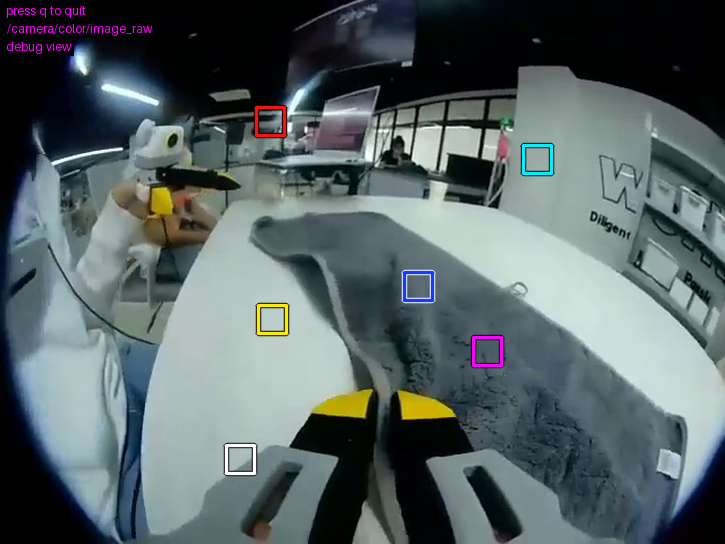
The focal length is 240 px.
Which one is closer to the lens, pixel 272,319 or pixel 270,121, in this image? Pixel 272,319.
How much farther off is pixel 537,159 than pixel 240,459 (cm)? 188.8 cm.
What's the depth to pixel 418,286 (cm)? 27.4 cm.
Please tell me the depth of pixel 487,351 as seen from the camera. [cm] 18.6 cm.
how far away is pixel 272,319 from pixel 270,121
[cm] 692.1 cm.
